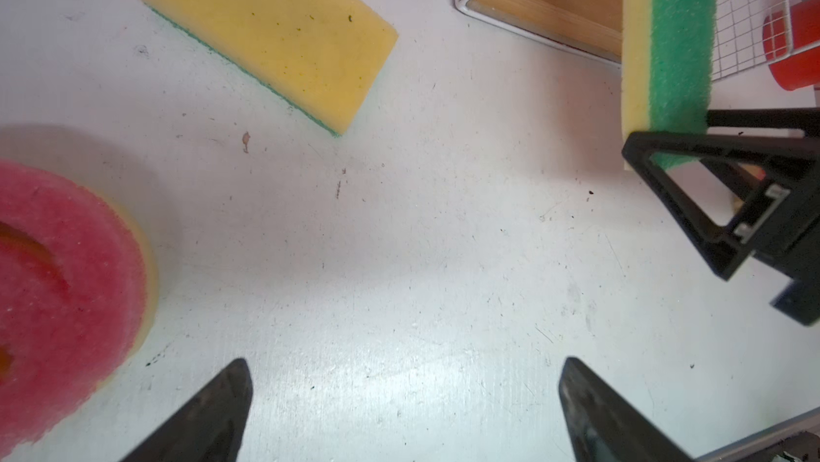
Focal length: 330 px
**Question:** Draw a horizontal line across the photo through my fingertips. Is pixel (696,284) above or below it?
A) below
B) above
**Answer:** B

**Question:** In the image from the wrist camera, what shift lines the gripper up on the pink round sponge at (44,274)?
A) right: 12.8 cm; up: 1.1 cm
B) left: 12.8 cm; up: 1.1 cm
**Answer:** B

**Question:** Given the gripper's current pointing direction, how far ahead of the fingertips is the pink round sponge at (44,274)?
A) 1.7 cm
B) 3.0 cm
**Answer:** B

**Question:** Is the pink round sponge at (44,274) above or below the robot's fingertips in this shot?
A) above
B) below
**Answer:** A

